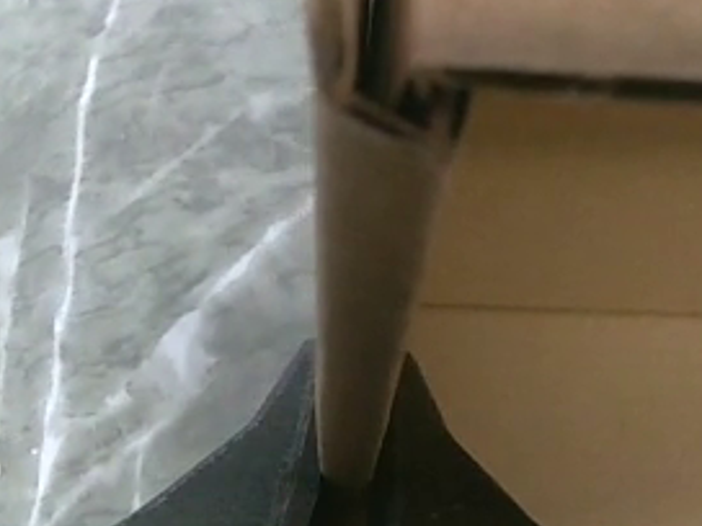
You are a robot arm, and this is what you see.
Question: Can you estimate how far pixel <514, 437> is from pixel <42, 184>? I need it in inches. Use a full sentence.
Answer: The real-world distance between pixel <42, 184> and pixel <514, 437> is approximately 4.8 inches.

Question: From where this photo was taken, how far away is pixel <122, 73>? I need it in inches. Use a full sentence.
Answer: Looking through the camera, pixel <122, 73> is about 9.8 inches away.

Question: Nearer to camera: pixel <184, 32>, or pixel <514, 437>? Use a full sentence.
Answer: Checking pixel <184, 32> against pixel <514, 437>, the one with less depth is pixel <514, 437>.

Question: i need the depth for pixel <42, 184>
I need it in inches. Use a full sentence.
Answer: In camera coordinates, pixel <42, 184> has a depth of 9.3 inches.

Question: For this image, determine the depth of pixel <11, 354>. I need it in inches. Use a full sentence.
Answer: Pixel <11, 354> lies at roughly 8.8 inches from the camera.

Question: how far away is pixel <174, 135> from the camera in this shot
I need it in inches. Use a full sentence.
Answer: In camera coordinates, pixel <174, 135> has a depth of 9.8 inches.

